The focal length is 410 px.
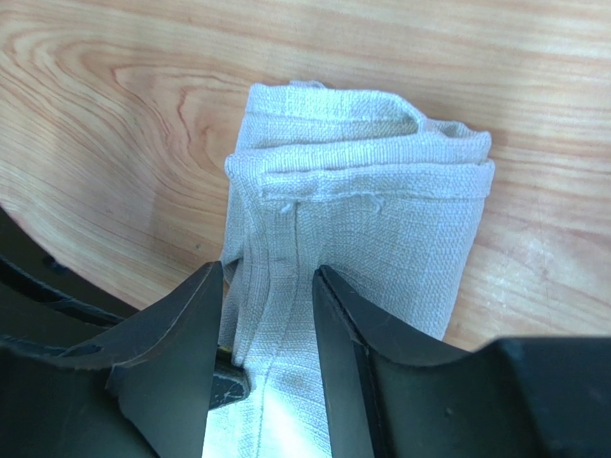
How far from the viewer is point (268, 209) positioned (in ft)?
0.473

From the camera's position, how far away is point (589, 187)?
0.130 meters

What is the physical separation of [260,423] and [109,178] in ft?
0.434

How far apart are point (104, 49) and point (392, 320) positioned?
0.176 metres

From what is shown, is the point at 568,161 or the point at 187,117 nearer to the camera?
the point at 568,161

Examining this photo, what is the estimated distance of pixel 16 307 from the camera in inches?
4.28

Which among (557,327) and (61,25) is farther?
(61,25)

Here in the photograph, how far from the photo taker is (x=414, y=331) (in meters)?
0.088

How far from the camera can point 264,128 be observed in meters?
0.149

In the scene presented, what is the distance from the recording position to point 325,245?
144 mm

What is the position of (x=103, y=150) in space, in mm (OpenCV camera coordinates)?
(-98, -38, 190)

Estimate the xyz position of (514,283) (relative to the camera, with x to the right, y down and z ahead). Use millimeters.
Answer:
(68, 18, 141)

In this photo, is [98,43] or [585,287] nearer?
[585,287]

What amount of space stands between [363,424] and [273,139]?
104 mm

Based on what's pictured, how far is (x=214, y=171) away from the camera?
172 mm

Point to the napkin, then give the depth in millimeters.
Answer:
(363,210), 138 millimeters

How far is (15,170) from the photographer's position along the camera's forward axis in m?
0.213
